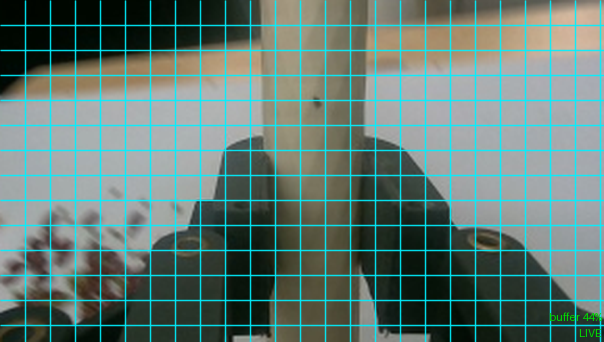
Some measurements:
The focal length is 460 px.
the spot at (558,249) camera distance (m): 0.208
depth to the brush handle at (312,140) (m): 0.087
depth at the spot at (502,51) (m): 0.352
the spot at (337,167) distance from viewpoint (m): 0.089
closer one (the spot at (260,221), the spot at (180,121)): spot at (260,221)
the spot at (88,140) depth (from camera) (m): 0.417
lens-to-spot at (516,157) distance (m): 0.255
